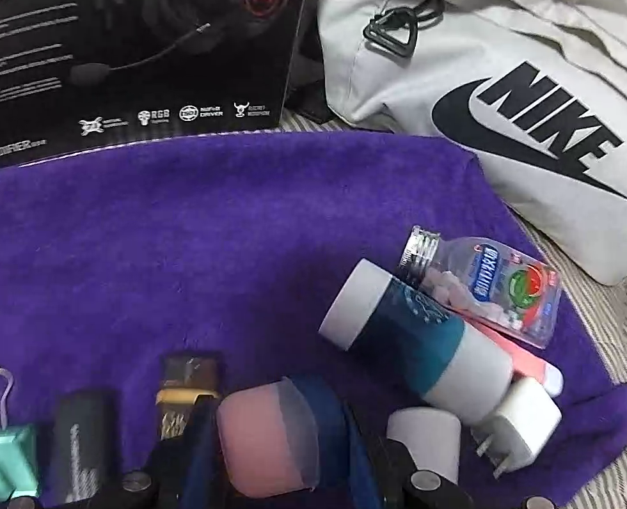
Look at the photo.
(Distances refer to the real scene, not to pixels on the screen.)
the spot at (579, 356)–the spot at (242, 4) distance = 26.0 cm
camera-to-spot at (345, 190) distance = 22.0 cm
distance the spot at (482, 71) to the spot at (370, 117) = 8.4 cm
